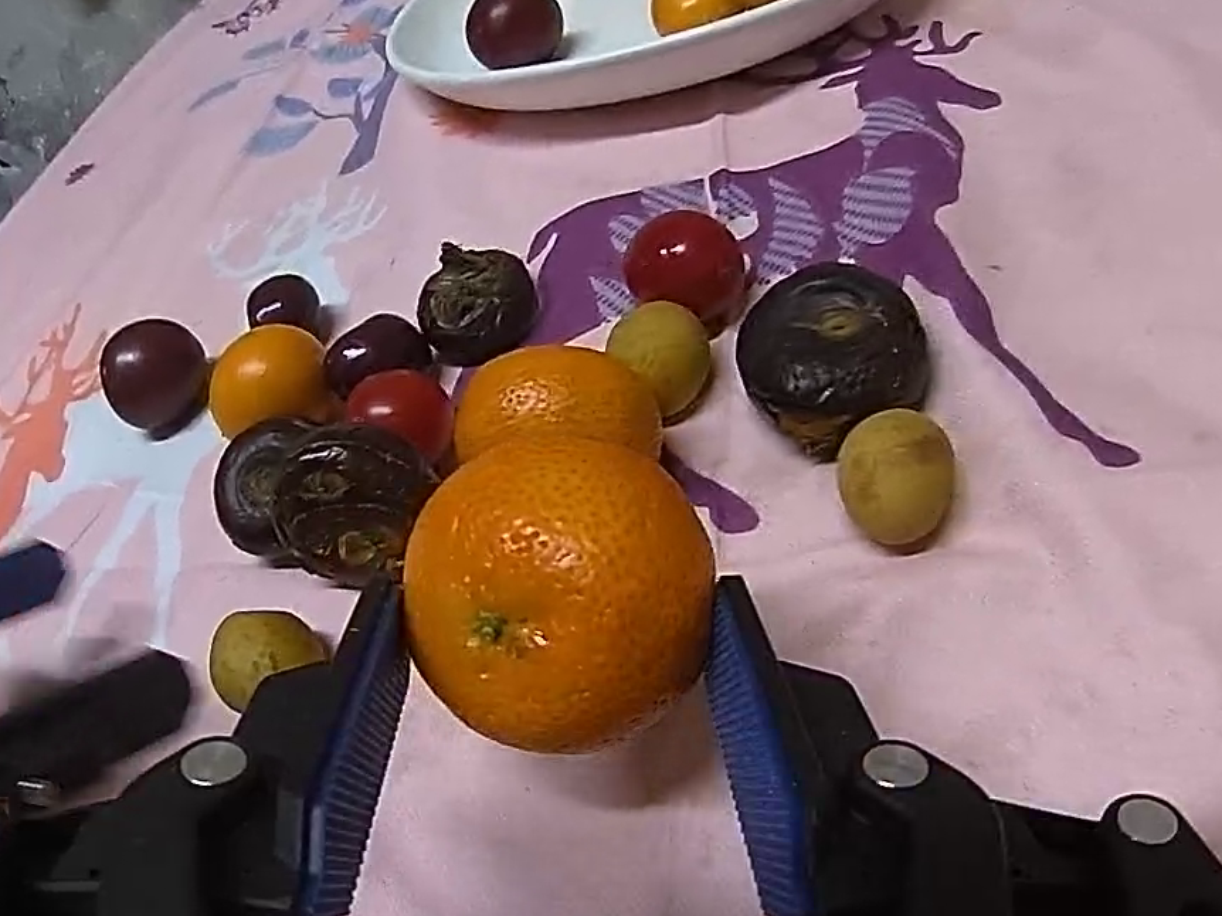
What's nearer the camera in this picture, the pink deer-print cloth located at [1190, 336] or the orange located at [560, 597]? Reply in plain English. Of the pink deer-print cloth located at [1190, 336] and the orange located at [560, 597], the shallower in depth is the orange.
I need the width of the orange located at [560, 597]. Reply in plain English. The orange located at [560, 597] is roughly 4.2 cm across.
